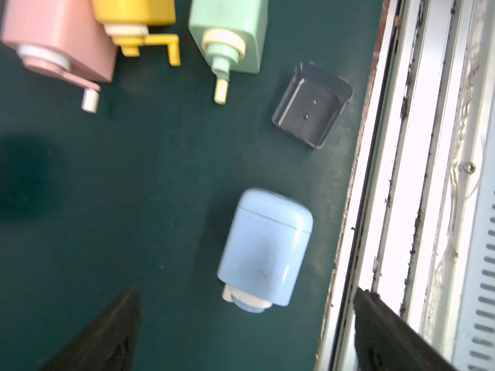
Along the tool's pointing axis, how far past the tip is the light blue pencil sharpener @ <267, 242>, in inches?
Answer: Around 2.6 inches.
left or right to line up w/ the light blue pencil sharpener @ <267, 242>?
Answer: Right.
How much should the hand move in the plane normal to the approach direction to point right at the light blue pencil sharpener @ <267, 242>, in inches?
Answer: Right by 0.4 inches / down by 1.3 inches.
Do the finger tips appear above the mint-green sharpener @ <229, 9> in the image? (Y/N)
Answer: N.
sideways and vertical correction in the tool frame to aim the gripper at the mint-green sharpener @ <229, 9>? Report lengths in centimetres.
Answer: Left by 1.5 centimetres / up by 9.8 centimetres.
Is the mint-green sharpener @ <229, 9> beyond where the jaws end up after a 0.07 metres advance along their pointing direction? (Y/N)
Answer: Y.
